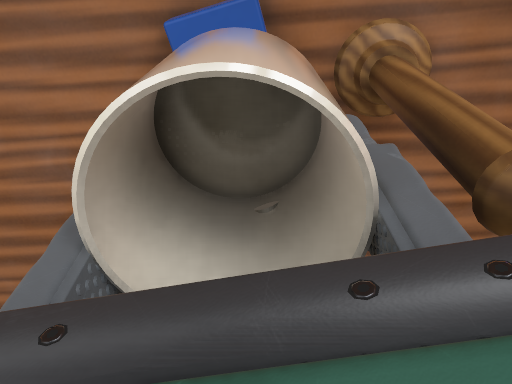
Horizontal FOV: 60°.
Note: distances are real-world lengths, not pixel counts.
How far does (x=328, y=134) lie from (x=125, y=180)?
7.2cm

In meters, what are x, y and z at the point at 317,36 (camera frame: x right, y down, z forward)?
(0.034, -0.087, 0.246)

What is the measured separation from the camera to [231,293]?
0.073 m

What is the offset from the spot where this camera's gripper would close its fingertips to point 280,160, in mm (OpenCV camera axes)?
(15, 1, -4)

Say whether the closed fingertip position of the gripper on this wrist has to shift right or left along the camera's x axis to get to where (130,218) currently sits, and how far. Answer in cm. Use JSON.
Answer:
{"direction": "left", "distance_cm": 3.4}

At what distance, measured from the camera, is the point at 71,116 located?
0.267 metres

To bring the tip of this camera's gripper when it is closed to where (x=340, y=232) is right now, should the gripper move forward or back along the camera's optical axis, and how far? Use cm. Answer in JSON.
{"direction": "back", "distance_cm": 5.7}

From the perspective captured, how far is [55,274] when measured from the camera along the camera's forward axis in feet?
0.352

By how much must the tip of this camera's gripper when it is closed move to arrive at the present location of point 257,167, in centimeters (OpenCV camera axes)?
(0.6, 0.3, -0.2)

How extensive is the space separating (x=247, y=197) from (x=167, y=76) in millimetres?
101

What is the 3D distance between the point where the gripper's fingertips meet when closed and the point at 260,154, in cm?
0.9

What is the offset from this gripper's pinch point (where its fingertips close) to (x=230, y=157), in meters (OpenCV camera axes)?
(-0.005, -0.001, -0.004)

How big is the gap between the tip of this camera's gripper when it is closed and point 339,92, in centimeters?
10.2

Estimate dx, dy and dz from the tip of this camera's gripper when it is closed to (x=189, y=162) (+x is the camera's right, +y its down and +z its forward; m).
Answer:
(-0.022, 0.001, -0.003)

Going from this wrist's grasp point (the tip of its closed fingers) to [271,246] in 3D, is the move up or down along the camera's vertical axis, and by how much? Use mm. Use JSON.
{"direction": "down", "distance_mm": 33}

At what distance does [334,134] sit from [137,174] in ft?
0.222

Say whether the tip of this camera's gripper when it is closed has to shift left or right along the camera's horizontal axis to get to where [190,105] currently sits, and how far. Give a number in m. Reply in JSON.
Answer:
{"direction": "left", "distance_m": 0.020}

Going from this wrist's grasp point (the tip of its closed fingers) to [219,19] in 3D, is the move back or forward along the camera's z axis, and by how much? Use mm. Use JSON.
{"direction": "forward", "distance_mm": 38}

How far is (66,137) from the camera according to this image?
0.273m

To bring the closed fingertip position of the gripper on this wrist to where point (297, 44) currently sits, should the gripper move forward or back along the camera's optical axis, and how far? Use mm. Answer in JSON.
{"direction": "forward", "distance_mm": 63}
